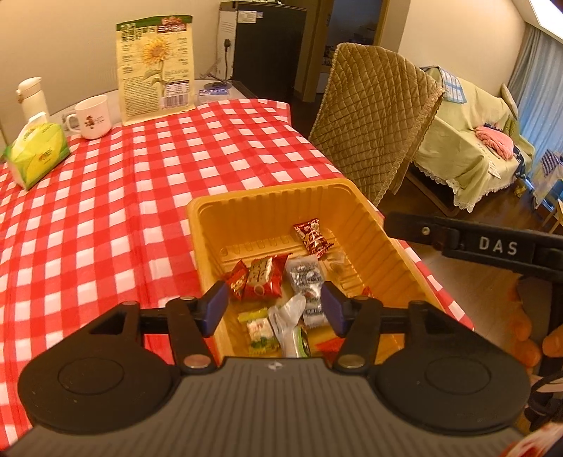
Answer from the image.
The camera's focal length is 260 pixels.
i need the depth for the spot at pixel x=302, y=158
495 mm.
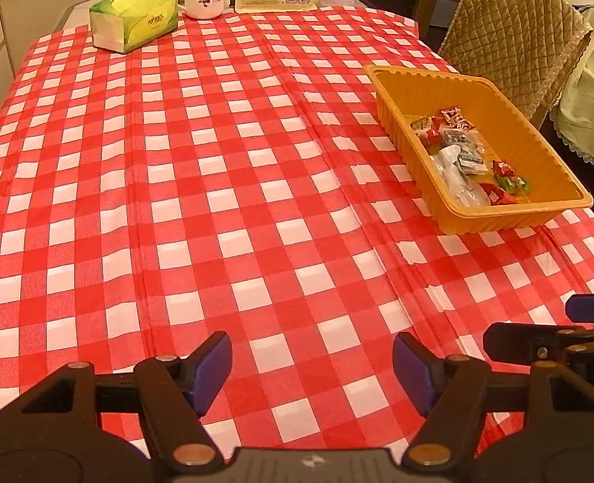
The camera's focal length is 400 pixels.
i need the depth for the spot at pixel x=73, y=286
313 mm.
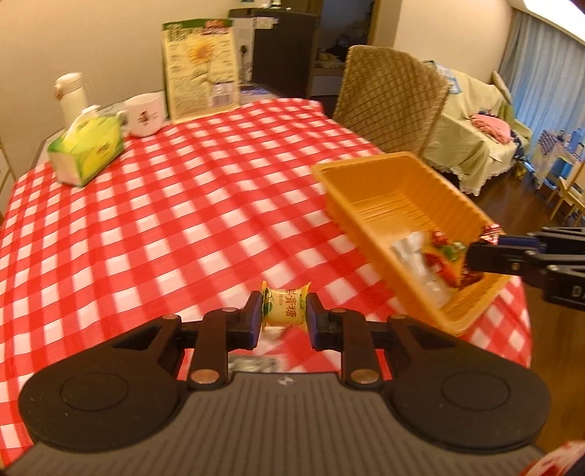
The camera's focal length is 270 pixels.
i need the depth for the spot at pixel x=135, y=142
503 mm.
